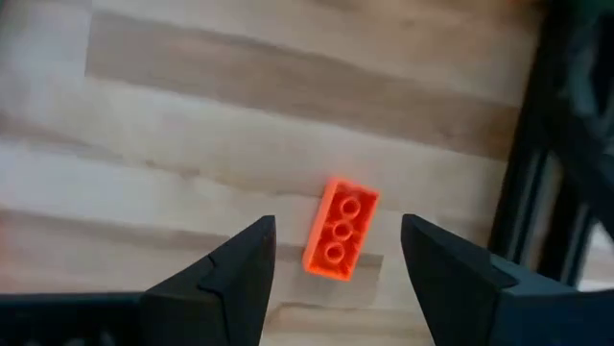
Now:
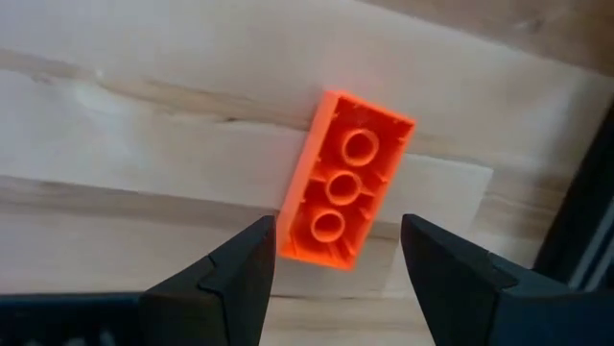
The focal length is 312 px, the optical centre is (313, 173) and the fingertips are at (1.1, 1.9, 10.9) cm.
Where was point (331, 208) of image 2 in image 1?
[336, 242]
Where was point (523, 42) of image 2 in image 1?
[444, 145]
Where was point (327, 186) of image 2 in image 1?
[333, 230]
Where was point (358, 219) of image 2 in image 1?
[351, 249]
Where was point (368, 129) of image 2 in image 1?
[355, 198]
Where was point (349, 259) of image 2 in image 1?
[348, 274]
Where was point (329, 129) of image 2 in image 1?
[333, 198]
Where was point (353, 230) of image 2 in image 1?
[349, 256]
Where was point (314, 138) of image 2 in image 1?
[325, 203]
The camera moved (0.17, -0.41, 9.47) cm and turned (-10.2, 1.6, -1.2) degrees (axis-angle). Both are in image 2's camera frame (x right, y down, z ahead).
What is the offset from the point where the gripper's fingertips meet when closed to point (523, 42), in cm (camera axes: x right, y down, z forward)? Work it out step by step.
In image 1: (444, 145)
Lens distortion: small
Corrected for the turn = (444, 145) rotated by (10.2, -1.6, 1.2) degrees = (439, 91)
Parallax in x = 439 − 523 = -84 px
Pixels from centre = 439 − 313 = 126 px
Depth = (focal length × move right − pixels from centre × move ahead) / parallax = (312 × 0.17 − 126 × 9.47) / (-84) = (53.04 − 1193.22) / (-84) = -1140.18 / (-84) = 13.6 cm
Right of the camera ≈ 9.3 cm
Down from the camera ≈ -5.8 cm
From the fingertips = (right, down, depth) − fingertips = (9.3, -5.8, 13.6) − (1.1, 1.9, 10.9) = (8.2, -7.7, 2.7) cm
Between the fingers? no
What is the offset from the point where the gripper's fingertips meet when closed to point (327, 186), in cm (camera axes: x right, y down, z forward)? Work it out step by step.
In image 1: (333, 230)
Lens distortion: small
Corrected for the turn = (333, 230) rotated by (10.2, -1.6, 1.2) degrees = (323, 174)
Parallax in y = 174 − 186 = -12 px
Pixels from centre = 174 − 173 = 1 px
Depth = (focal length × move down − pixels from centre × move ahead) / parallax = (312 × (-0.41) − 1 × 9.47) / (-12) = (-127.92 − 9.47) / (-12) = -137.39 / (-12) = 11.4 cm
Right of the camera = (x − centre x) × depth / focal length = (327 − 313) × 11.4 / 312 = 0.5 cm
Down from the camera = (y − centre y) × depth / focal length = (186 − 173) × 11.4 / 312 = 0.5 cm
From the fingertips = (right, down, depth) − fingertips = (0.5, 0.5, 11.4) − (1.1, 1.9, 10.9) = (-0.6, -1.4, 0.5) cm
Between the fingers? maybe
